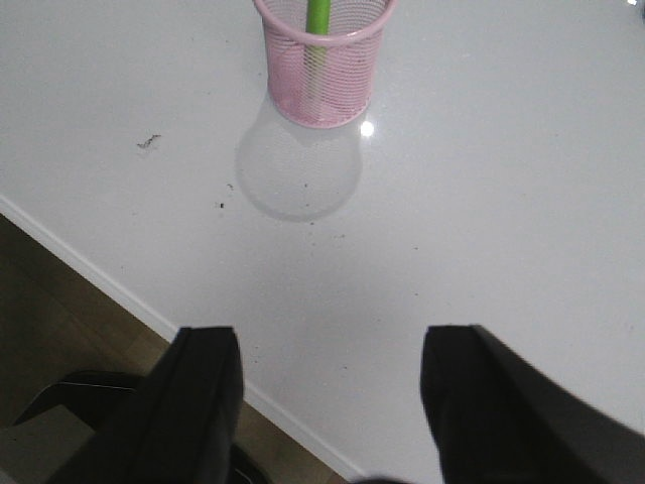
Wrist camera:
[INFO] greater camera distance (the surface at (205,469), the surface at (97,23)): The surface at (97,23).
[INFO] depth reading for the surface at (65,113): 37 cm.
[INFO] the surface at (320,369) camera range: 32 cm.
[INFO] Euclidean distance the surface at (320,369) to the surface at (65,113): 27 cm.
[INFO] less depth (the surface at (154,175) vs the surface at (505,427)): The surface at (505,427).
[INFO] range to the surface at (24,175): 36 cm.
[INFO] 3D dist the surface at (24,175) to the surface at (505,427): 37 cm.
